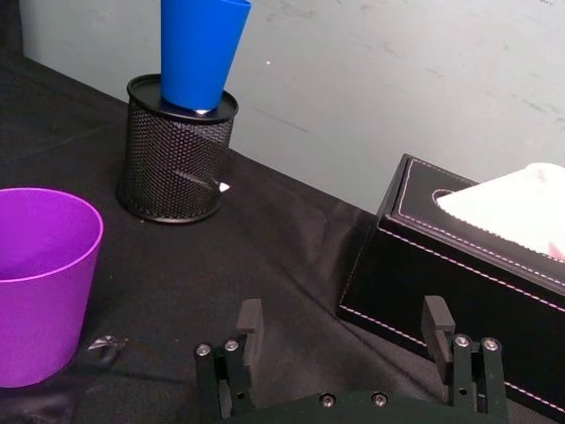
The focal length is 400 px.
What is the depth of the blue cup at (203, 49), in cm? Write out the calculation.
Actual span ≈ 5.0 cm
Edge pixels: (161, 36), (232, 58)
Apparent span = √((232 − 161)² + (58 − 36)²) = 74 px
Depth = focal length × actual span / apparent span = 400 × 5.0 / 74 = 27.0 cm
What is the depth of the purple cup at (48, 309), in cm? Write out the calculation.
Actual span ≈ 9.2 cm
Edge pixels: (48, 189), (48, 377)
Apparent span = 377 − 189 = 188 px
Depth = focal length × actual span / apparent span = 400 × 9.2 / 188 = 19.6 cm
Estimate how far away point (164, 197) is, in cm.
30.9
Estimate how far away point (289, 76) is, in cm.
68.7
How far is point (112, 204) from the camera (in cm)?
32.3
